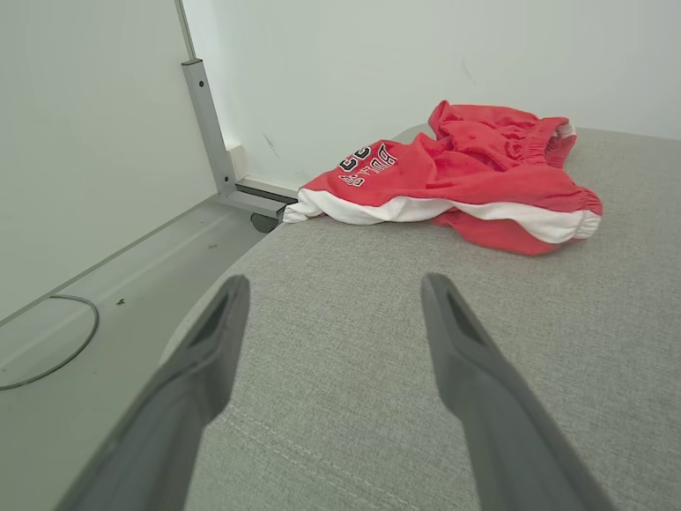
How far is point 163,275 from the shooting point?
972 millimetres

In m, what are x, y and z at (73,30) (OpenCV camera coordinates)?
(-0.445, -0.376, 0.710)

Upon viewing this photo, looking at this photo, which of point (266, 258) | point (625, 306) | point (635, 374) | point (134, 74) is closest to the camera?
point (635, 374)

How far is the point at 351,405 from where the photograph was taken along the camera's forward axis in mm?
250

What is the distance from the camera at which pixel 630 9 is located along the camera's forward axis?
56.8 centimetres

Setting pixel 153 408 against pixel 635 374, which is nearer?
pixel 153 408

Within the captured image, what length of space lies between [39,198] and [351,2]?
63.9 centimetres

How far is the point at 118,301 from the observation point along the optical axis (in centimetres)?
90.3

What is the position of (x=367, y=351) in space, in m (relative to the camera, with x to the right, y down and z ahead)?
(0.018, 0.062, 0.274)

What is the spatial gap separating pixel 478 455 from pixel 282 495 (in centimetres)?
18.4

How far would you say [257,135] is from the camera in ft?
3.360

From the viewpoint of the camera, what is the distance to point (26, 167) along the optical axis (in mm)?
700

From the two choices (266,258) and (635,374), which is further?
(266,258)

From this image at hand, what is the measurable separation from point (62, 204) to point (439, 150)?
2.284 ft

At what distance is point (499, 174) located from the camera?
0.300m

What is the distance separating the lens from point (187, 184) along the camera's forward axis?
3.191 feet

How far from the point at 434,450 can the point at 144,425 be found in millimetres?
194

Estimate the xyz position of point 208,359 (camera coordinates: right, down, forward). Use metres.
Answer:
(-0.024, 0.019, 0.077)

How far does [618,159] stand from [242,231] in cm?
88.1

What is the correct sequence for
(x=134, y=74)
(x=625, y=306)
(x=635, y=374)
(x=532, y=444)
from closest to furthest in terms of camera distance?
(x=532, y=444), (x=635, y=374), (x=625, y=306), (x=134, y=74)

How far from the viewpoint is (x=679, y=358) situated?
230 mm

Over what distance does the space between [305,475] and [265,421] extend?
4.0 centimetres

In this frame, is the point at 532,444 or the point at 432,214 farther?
the point at 432,214
